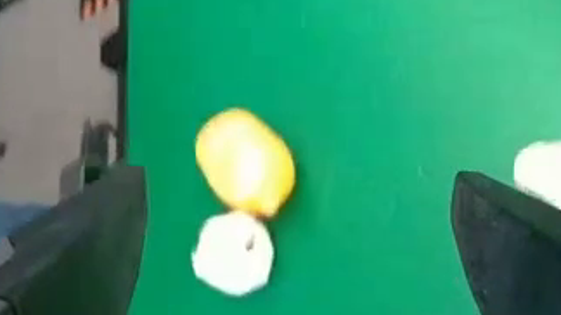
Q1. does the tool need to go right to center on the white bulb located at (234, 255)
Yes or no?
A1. No.

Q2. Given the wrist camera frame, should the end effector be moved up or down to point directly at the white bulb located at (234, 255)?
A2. Down.

